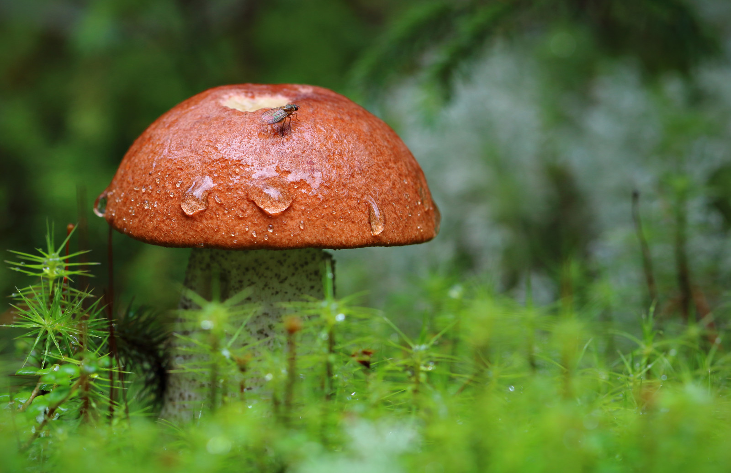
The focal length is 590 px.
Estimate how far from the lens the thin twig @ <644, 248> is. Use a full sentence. The range from the camera to the thin twig @ <644, 248> is 16.3 centimeters.
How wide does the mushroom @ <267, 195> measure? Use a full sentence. A gripper closing on the mushroom @ <267, 195> needs an opening of about 6.3 centimeters.
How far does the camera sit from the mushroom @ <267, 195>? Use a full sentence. The z-distance from the camera to the mushroom @ <267, 195> is 10.9 centimeters.
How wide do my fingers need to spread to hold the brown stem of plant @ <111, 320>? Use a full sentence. In reality, the brown stem of plant @ <111, 320> is 0.1 centimeters wide.
